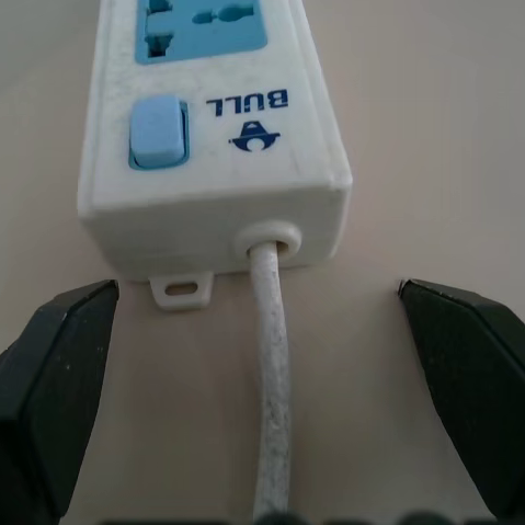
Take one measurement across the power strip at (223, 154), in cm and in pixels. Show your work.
Real size ≈ 5.3 cm
Endpoints: (83, 154), (345, 154)
Apparent size = 345 - 83 = 262 px
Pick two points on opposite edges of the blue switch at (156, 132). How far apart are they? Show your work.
Real size ≈ 1.1 cm
Endpoints: (130, 132), (186, 132)
Apparent size = 186 - 130 = 56 px
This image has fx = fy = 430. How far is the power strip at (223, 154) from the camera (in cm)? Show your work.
Depth = focal length × real size / apparent size = 430 × 5.3 / 262 = 8.7 cm
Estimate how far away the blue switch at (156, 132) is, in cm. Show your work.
Depth = focal length × real size / apparent size = 430 × 1.1 / 56 = 8.4 cm
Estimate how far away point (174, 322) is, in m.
0.105
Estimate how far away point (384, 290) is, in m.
0.103
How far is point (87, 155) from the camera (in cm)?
8.9
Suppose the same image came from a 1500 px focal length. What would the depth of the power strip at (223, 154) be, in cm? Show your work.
Depth = focal length × real size / apparent size = 1500 × 5.3 / 262 = 30.3 cm
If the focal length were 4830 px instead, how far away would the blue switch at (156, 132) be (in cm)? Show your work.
Depth = focal length × real size / apparent size = 4830 × 1.1 / 56 = 94.9 cm
